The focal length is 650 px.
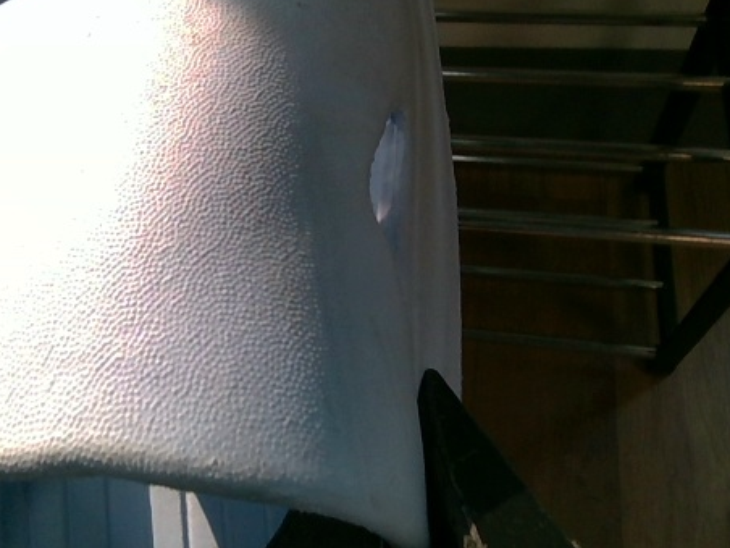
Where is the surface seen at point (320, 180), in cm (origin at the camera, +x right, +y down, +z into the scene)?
(-0.5, -1.1, 7.6)

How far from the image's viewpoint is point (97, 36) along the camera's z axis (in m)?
0.080

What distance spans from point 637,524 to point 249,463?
0.565 m

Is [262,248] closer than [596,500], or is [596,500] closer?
[262,248]

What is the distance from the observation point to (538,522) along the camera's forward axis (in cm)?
6.8

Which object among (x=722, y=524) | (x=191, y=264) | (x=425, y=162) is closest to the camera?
(x=191, y=264)

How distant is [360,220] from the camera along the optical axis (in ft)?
0.261

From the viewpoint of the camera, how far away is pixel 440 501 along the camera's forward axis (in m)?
0.074

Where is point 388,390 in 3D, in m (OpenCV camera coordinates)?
(0.003, 0.013, 0.076)

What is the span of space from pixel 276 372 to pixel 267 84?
0.035m

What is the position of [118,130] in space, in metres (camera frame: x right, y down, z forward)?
(-0.028, -0.016, 0.072)

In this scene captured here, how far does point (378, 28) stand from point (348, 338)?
0.052 metres

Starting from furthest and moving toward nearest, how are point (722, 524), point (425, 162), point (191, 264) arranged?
point (722, 524), point (425, 162), point (191, 264)

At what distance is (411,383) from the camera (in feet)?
0.266

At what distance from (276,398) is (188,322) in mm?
11

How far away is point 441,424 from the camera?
0.079 metres

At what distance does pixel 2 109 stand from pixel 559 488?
0.557 meters

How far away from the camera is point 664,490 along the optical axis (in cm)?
55.0

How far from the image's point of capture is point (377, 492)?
67 mm

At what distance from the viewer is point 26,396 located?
0.197 ft

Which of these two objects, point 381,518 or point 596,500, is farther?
point 596,500

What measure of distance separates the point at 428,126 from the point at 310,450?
68 millimetres
